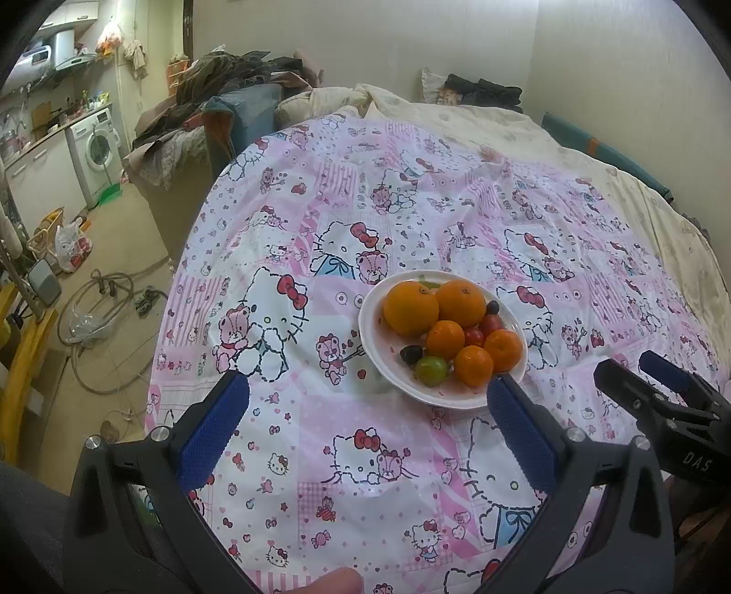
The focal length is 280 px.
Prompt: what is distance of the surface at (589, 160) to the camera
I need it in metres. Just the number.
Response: 0.795

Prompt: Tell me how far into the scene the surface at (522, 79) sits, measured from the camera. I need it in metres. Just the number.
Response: 1.226

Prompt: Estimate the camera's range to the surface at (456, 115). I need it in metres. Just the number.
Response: 1.091

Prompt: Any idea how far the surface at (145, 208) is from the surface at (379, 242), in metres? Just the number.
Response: 1.864

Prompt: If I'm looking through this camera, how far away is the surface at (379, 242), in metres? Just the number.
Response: 0.403

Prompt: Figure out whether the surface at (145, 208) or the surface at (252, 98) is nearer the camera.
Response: surface at (252, 98)

